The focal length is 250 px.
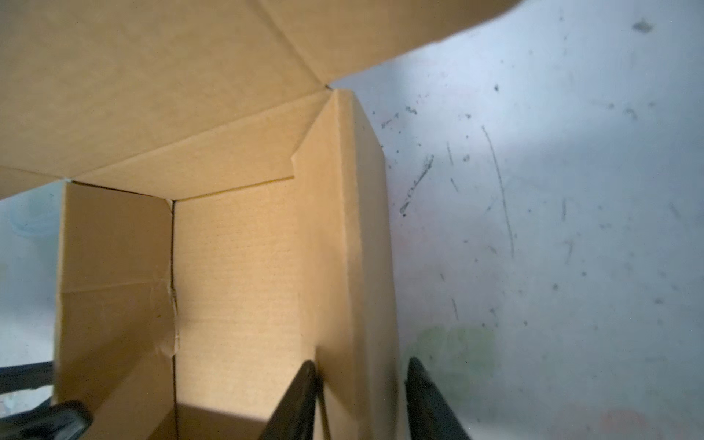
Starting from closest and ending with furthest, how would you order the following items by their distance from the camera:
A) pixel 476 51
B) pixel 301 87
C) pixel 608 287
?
pixel 301 87 < pixel 608 287 < pixel 476 51

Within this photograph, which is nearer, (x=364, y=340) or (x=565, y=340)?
(x=364, y=340)

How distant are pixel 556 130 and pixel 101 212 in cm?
21.8

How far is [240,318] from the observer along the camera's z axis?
14.0 centimetres

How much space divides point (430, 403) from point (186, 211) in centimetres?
16.8

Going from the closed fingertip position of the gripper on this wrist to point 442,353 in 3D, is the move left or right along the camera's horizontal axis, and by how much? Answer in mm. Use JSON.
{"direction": "right", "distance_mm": 36}

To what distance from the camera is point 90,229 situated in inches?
4.98

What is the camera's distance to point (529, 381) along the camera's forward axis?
0.306 feet

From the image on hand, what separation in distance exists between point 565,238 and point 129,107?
147 mm

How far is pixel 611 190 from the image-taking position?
8.9cm

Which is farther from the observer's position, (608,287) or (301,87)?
(608,287)

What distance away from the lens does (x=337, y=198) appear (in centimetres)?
7.2

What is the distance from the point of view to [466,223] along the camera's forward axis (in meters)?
0.105

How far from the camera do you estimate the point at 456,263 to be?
0.346ft

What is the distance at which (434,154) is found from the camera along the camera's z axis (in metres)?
0.112

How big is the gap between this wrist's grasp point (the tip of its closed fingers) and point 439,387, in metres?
0.038

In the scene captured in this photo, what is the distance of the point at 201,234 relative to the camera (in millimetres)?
155

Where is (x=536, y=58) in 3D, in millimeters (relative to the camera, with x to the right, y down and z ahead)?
(74, -64, 100)

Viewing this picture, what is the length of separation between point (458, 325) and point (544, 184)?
62 millimetres

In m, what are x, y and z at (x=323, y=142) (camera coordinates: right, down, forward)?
(-0.010, -0.025, 0.078)

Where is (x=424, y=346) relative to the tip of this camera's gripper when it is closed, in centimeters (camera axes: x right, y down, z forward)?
(2.9, -0.3, 1.2)

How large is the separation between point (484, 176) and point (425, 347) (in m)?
0.073

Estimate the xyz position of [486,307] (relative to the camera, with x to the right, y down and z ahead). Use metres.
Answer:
(0.053, 0.030, 0.100)

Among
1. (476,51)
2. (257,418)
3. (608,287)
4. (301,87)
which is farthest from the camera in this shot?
(257,418)

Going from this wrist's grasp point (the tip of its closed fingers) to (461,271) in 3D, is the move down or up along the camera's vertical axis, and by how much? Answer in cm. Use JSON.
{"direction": "up", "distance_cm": 3.4}

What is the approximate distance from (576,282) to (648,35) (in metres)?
0.087
